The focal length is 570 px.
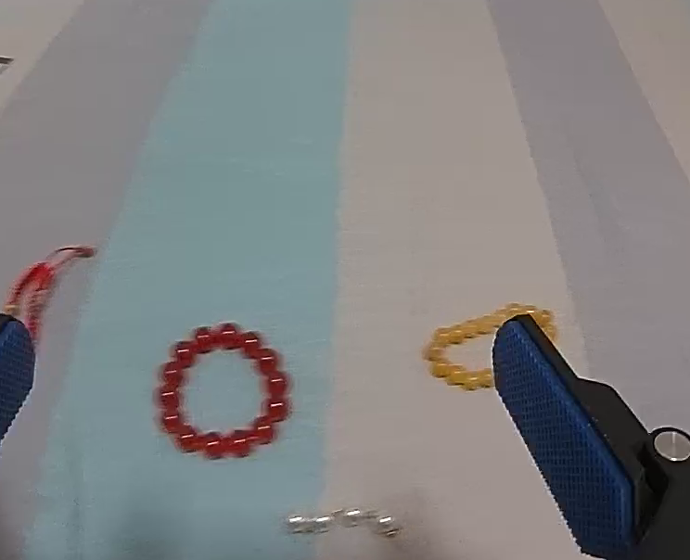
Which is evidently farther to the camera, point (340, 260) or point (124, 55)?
point (124, 55)

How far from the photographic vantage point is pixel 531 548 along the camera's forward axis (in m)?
0.26

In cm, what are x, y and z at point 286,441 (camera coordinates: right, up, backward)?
(-2.8, -8.4, -28.5)

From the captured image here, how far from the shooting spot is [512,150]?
1.372 feet

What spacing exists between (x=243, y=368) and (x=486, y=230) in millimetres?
180

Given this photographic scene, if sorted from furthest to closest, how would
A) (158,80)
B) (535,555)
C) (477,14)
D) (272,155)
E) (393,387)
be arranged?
(477,14) → (158,80) → (272,155) → (393,387) → (535,555)

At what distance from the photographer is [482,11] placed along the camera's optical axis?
530 mm

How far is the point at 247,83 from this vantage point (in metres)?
0.45

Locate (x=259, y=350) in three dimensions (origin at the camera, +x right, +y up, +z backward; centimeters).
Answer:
(-4.5, -3.9, -30.5)

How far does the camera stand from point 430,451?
287mm

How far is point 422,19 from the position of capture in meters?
0.52

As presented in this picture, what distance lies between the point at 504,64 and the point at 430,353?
303mm

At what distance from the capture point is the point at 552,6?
21.38 inches

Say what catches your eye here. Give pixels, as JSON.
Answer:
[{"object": "yellow bead bracelet", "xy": [468, 351]}, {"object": "red bead bracelet", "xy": [224, 391]}, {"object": "red cord bracelet", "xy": [46, 289]}]

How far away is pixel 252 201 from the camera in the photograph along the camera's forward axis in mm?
375

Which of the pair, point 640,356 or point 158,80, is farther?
point 158,80

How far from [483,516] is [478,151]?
262mm

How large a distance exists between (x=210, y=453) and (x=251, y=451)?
2.1 centimetres
